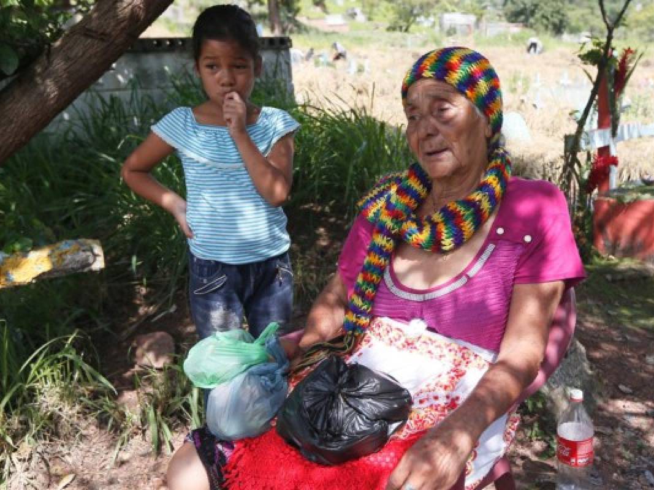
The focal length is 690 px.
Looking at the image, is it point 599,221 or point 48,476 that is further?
point 599,221

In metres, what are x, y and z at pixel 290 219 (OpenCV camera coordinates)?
(-0.26, -0.18, 4.88)

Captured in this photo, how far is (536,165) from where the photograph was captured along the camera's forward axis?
6.35 meters

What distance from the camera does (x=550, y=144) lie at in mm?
9279

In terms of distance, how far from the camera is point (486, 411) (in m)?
1.72

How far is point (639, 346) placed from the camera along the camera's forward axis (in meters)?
4.21

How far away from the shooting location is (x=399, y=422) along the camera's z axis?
71.9 inches

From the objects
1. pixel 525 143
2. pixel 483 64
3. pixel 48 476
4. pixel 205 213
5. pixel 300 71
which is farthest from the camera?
pixel 300 71

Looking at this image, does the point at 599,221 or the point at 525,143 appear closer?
the point at 599,221

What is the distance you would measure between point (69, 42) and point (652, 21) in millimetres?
71847

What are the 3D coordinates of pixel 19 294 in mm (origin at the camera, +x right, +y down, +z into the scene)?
(-1675, 272, 3761)

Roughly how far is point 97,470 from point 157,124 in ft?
5.36

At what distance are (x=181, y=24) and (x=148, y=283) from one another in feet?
139

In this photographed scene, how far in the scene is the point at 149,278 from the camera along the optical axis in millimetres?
4367

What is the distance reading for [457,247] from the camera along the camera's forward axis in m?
2.06

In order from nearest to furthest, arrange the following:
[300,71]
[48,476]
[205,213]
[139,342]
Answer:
[205,213] → [48,476] → [139,342] → [300,71]

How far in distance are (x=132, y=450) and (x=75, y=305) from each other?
1178 millimetres

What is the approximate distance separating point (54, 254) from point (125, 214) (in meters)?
1.65

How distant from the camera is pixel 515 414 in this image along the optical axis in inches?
85.1

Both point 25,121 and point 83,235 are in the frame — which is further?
point 83,235

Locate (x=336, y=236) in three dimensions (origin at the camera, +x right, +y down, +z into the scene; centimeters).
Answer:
(6, -6, 478)

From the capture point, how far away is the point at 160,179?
431 cm

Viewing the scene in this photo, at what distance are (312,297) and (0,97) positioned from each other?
7.00 ft
